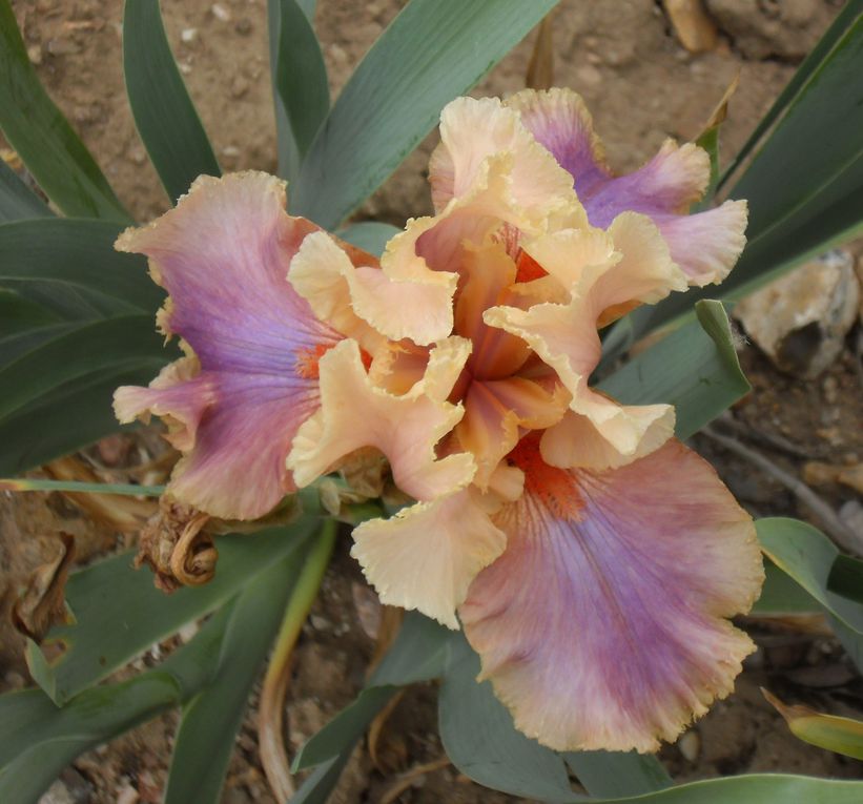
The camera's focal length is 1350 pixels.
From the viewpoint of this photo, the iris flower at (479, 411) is 25.8 centimetres away.
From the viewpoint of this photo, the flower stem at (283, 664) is 35.5 centimetres away.
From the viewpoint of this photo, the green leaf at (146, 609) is 30.3 centimetres away.
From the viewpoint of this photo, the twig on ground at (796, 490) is 38.3 centimetres away.
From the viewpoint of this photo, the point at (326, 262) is 24.4 centimetres away.
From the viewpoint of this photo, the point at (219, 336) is 26.0 centimetres away.
